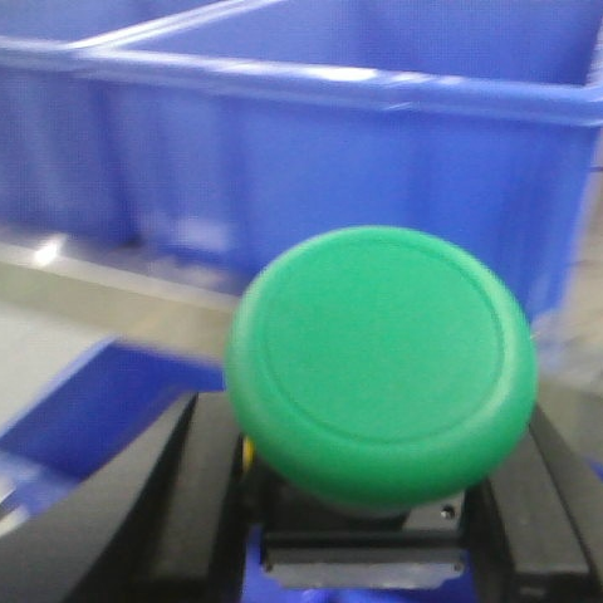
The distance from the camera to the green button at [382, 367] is 3.2 inches.
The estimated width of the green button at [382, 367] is 1.6 inches.
